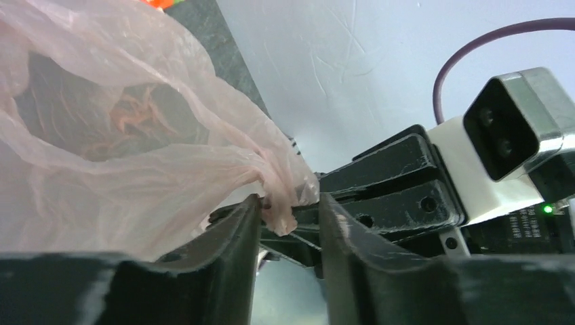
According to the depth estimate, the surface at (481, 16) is 468 mm from the camera.
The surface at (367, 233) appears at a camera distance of 93 mm.
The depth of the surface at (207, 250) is 80 mm.
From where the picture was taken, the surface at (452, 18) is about 486 mm away.
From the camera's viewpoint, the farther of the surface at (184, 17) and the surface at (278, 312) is the surface at (278, 312).
